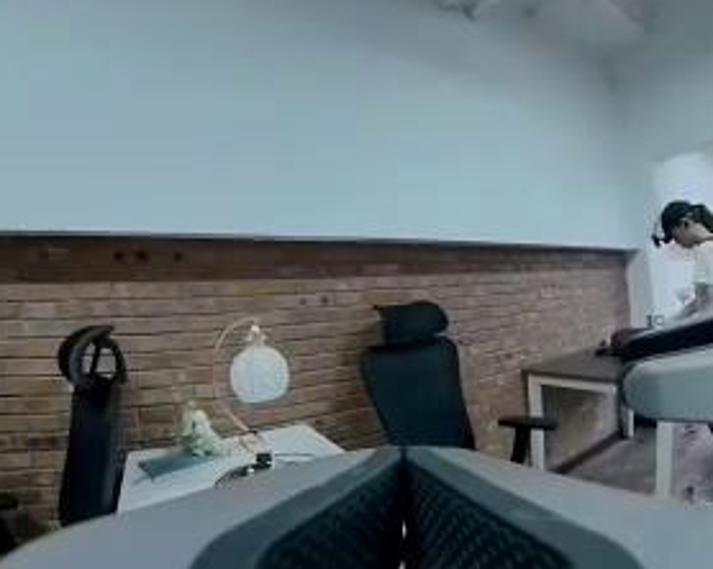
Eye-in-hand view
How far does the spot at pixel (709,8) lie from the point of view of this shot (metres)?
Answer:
about 1.74 m
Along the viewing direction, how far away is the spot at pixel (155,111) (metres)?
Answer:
about 1.15 m
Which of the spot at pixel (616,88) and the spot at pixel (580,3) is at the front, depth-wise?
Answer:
the spot at pixel (580,3)
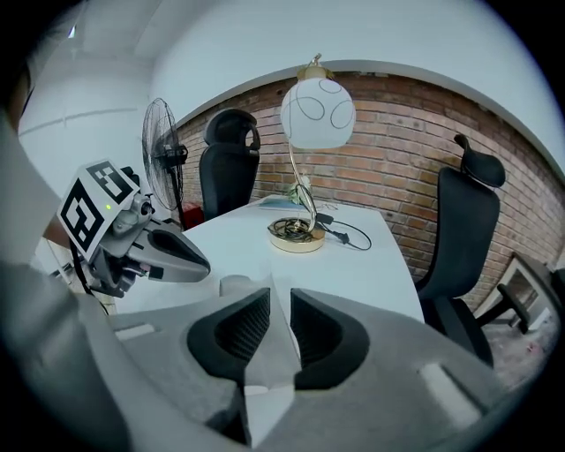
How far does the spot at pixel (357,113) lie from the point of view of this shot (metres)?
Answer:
about 0.49 m
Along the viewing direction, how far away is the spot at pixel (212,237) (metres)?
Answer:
about 0.35 m
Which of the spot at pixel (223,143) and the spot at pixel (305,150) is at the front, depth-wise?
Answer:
the spot at pixel (223,143)
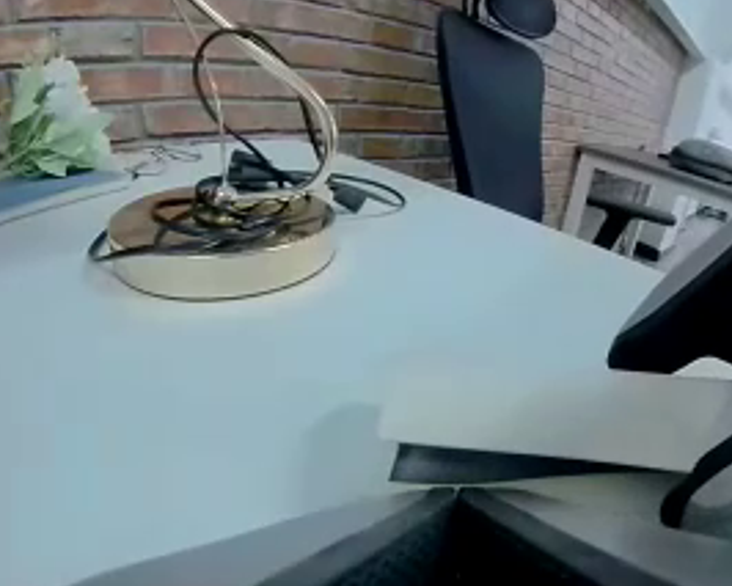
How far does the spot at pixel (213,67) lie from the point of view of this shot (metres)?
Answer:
about 0.62 m
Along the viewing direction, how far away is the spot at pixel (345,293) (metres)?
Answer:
about 0.25 m
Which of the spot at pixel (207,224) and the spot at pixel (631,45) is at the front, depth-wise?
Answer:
the spot at pixel (207,224)
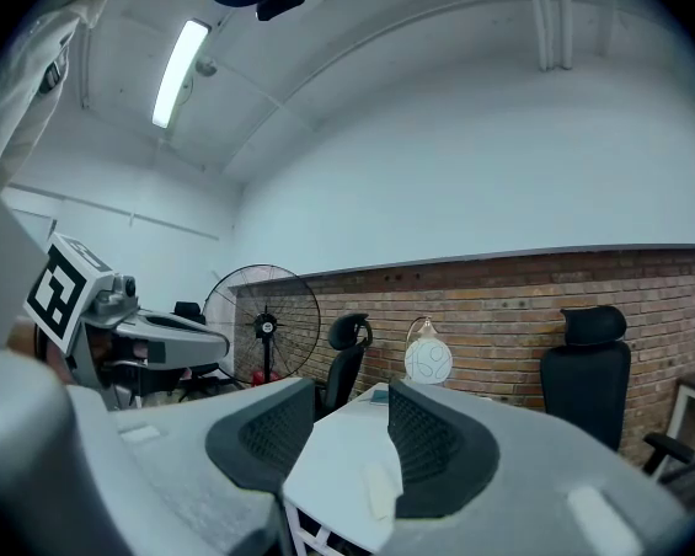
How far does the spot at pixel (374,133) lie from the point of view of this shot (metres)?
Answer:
about 1.23 m
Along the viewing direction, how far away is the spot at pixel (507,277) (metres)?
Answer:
about 0.74 m
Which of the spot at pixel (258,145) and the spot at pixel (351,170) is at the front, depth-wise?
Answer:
the spot at pixel (351,170)
